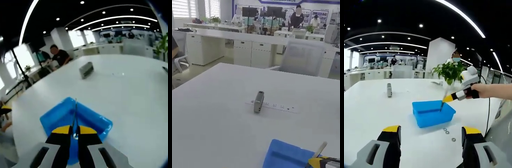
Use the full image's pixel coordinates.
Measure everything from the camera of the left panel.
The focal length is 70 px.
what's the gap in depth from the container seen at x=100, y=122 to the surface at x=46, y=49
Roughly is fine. 3.47 m
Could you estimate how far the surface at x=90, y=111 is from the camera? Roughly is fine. 0.17 m
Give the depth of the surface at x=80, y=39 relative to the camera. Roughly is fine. 4.85 m
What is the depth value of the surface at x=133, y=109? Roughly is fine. 0.19 m
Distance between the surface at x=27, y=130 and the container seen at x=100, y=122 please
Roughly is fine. 0.29 m
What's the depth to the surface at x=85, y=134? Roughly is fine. 0.07 m
